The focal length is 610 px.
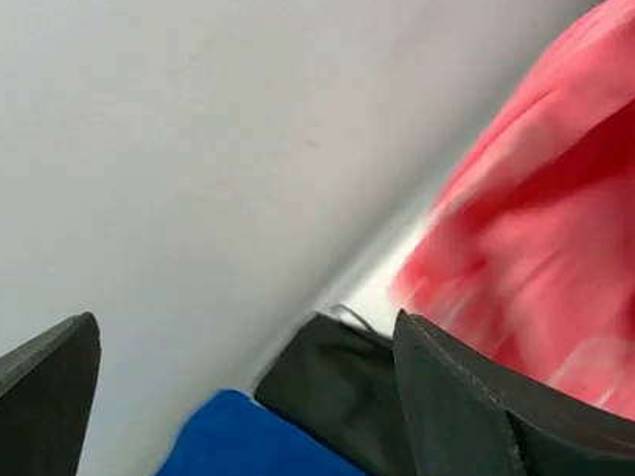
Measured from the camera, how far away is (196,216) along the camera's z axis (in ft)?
2.121

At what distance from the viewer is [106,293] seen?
0.612 m

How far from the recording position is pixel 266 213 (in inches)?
27.43

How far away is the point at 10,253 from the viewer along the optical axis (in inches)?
21.50

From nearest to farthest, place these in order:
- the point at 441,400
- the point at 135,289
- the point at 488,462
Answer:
the point at 488,462 → the point at 441,400 → the point at 135,289

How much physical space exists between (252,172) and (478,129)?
35.1 cm

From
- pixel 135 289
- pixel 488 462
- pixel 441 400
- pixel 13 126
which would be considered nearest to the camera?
pixel 488 462

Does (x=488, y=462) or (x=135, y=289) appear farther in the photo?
(x=135, y=289)

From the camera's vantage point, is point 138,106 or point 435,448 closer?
point 435,448

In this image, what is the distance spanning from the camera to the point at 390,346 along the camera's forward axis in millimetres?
597

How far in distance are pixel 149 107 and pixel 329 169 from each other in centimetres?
23.4

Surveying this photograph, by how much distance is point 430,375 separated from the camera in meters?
0.117

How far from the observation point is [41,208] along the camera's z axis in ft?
1.806

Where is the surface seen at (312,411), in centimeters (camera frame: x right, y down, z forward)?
(-0.5, 16.9, 59.0)

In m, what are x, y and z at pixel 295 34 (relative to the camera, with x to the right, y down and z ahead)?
(-0.024, -0.216, 0.651)

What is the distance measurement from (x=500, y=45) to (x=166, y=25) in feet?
1.531

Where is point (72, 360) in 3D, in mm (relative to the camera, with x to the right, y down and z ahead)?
(-53, 26, 127)

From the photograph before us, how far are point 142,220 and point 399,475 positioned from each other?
345mm

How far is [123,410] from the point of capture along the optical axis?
665 millimetres

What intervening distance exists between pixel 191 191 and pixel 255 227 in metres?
0.092

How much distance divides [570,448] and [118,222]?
58.0cm

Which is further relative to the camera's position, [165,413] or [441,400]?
[165,413]

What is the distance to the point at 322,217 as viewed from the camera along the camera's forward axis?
74.5 cm
